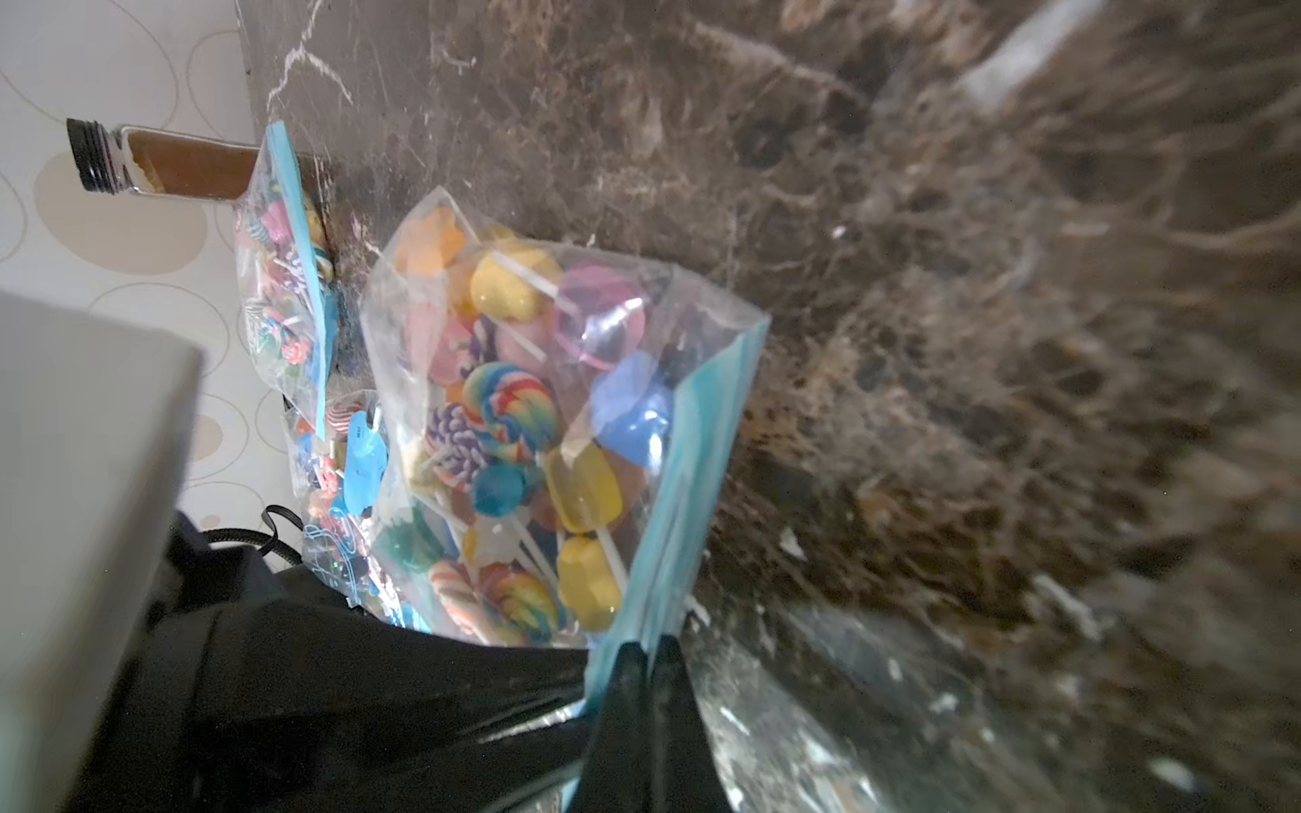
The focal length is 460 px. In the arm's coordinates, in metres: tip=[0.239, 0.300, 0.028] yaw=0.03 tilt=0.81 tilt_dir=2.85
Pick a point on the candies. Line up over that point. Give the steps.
Candies: pixel (507, 409)
Where the gripper would land: (705, 620)
Gap right in the image ≈ -0.051 m
Gap up in the image ≈ 0.042 m
Image right, in the arm's axes = (cos(yaw), sin(yaw)) = (cos(0.03), sin(0.03)) = (1.000, 0.030)
Image up, in the arm's axes = (-sin(yaw), cos(yaw)) = (-0.030, 1.000)
Move = gap right * image right + gap up * image up = -0.051 * (1.000, 0.030) + 0.042 * (-0.030, 1.000) = (-0.052, 0.040) m
Goal = tip + move = (0.239, 0.300) + (-0.052, 0.040) = (0.187, 0.340) m
Distance to move = sqrt((-0.052)^2 + 0.040^2) = 0.066 m
Lined up to begin with (within 0.02 m)? 0.066 >= 0.02, so no
